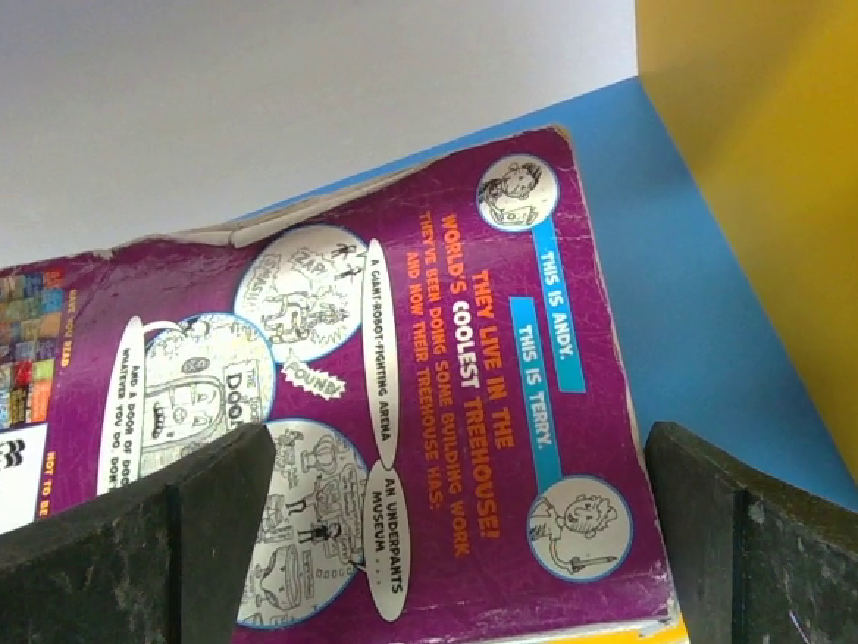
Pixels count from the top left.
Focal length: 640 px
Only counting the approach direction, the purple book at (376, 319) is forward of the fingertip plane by 36 millimeters.
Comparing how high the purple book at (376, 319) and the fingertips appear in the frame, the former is higher.
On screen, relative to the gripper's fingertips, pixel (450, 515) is lower.
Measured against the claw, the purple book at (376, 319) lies left.
